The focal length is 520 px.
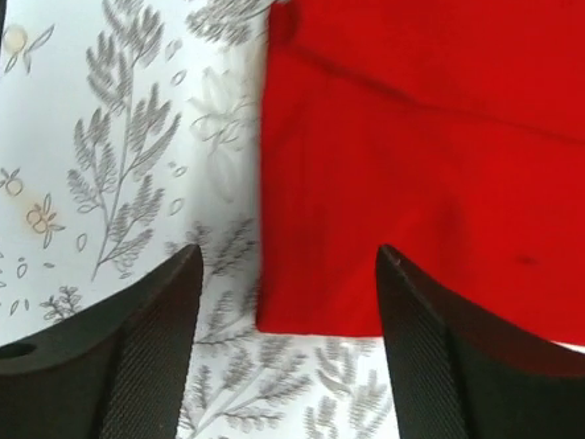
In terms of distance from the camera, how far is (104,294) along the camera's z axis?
19.6cm

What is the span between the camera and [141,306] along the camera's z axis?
9.8 centimetres

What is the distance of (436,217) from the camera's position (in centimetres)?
20.7

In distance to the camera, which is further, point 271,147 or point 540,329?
point 540,329

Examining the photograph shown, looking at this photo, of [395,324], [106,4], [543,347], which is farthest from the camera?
[106,4]

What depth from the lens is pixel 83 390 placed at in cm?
6.9

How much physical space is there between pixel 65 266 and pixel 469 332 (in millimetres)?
155

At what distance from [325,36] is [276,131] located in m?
0.040

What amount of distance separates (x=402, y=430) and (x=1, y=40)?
0.178 metres

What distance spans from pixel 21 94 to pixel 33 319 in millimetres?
82

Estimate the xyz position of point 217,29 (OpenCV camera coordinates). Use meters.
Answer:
(-0.028, -0.070, 0.188)

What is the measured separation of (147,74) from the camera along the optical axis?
18.7cm

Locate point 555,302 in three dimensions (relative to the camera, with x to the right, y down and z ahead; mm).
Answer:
(110, 35, 219)

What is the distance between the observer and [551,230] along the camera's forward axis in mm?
216

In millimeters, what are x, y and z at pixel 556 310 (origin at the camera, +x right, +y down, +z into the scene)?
(111, 38, 219)

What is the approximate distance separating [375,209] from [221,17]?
93mm

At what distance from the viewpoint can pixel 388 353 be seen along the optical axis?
13.4 centimetres

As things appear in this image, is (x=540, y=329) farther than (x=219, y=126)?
Yes

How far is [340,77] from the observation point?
194 millimetres

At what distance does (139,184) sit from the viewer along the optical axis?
192 millimetres

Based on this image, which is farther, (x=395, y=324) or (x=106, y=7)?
(x=106, y=7)

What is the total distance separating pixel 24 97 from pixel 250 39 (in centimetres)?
8.4

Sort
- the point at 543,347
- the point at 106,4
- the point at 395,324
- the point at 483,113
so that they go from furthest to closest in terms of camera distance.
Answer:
the point at 483,113
the point at 106,4
the point at 395,324
the point at 543,347
